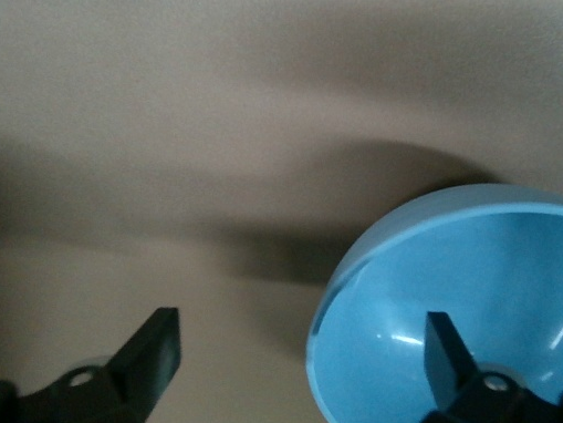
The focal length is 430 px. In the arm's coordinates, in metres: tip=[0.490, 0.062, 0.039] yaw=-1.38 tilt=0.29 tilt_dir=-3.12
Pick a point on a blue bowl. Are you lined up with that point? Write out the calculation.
Blue bowl: at (555, 295)
Where the gripper would land: (302, 335)
Error right in the image ≈ 0.111 m
Error up in the image ≈ -0.006 m (as if seen from straight overhead; perspective puts the point's pixel above the landing spot)
Image right, in the arm's axes = (cos(yaw), sin(yaw)) = (cos(-1.38), sin(-1.38)) = (0.190, -0.982)
Image up, in the arm's axes = (-sin(yaw), cos(yaw)) = (0.982, 0.190)
Move = error right · image right + error up · image up = 0.111 · (0.190, -0.982) + (-0.006) · (0.982, 0.190) = (0.015, -0.110) m
Goal = tip + move = (0.490, 0.062) + (0.015, -0.110) = (0.505, -0.048) m
Distance to move = √(0.015² + (-0.110)²) = 0.111 m
Lined up (within 0.02 m)? 0.111 ≥ 0.02, so no
